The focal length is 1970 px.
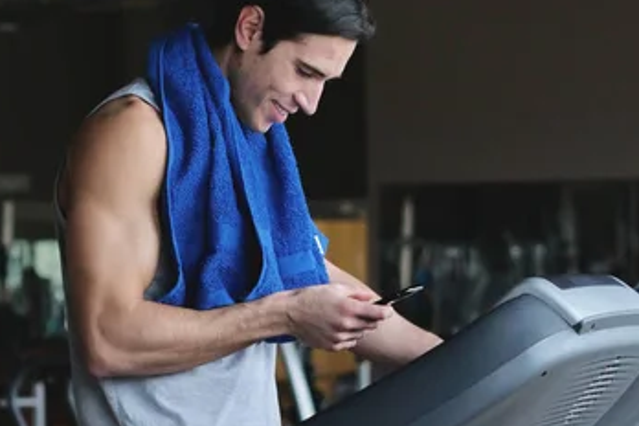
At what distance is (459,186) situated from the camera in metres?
10.3

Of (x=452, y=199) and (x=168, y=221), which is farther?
(x=452, y=199)

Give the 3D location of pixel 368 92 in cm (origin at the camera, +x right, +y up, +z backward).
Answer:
(26, 64, -1054)

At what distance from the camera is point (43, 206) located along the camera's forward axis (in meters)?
11.5

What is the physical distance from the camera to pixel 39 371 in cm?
551

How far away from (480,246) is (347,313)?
8.40 meters

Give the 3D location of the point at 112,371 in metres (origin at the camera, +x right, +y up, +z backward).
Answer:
(-0.21, -0.16, -1.96)

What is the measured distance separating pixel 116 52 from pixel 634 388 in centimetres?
930

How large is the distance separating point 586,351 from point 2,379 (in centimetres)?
928

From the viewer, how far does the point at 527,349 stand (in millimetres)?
1781

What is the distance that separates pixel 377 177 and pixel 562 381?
861cm

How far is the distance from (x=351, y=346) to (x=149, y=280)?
26cm

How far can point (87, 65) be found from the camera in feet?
38.2

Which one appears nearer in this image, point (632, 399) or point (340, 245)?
point (632, 399)

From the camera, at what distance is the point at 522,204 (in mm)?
10218

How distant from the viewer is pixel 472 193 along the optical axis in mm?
10304

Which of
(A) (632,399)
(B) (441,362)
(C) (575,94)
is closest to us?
(B) (441,362)

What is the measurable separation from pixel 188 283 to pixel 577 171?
8.20 metres

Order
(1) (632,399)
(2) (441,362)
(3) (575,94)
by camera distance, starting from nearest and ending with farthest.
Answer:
(2) (441,362) → (1) (632,399) → (3) (575,94)

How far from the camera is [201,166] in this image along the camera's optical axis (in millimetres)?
2025

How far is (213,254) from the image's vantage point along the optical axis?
79.8 inches

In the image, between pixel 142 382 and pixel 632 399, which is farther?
pixel 632 399

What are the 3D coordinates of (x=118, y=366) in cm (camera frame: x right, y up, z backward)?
(-20, -15, -195)
